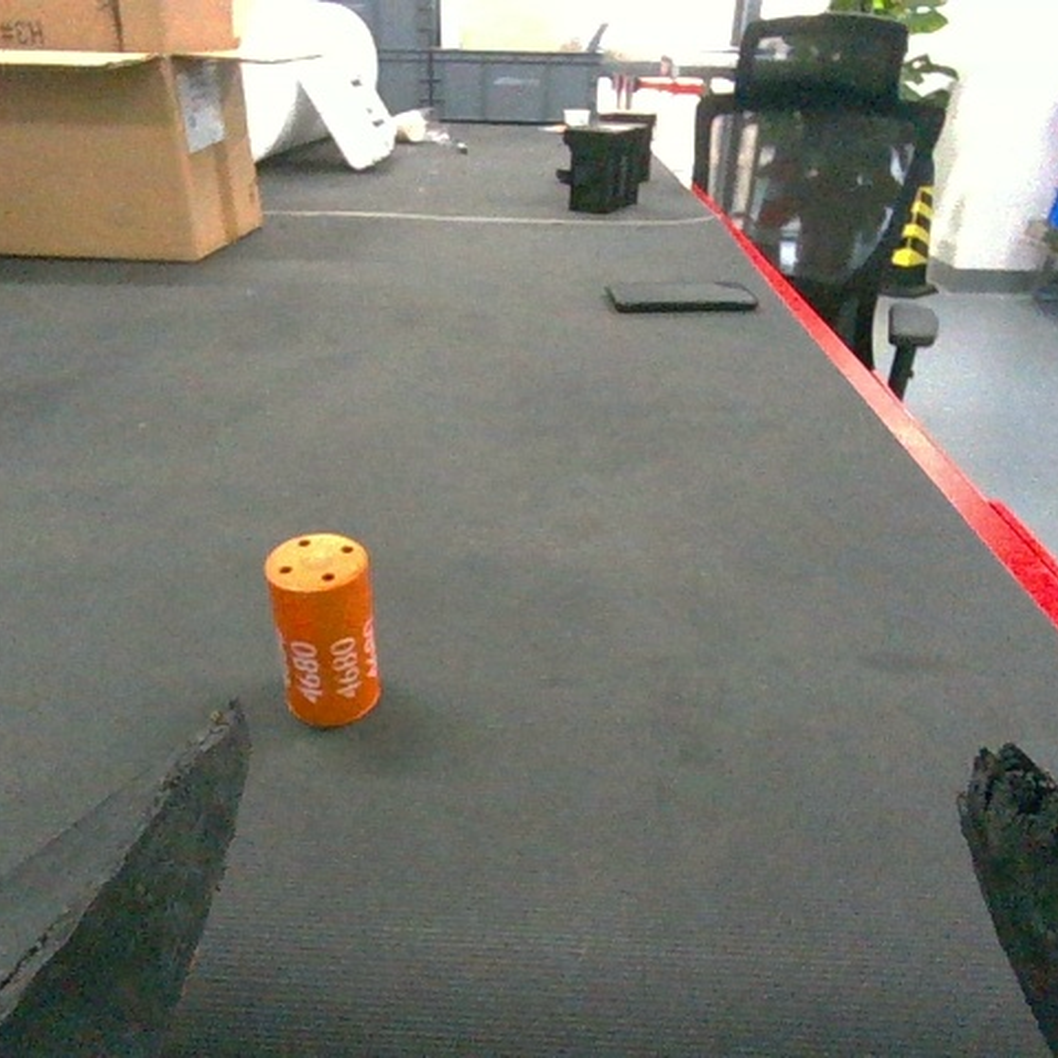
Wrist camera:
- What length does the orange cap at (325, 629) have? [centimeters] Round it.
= 9
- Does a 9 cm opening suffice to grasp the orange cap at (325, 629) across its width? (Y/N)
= Y
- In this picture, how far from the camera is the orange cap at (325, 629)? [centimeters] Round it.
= 38
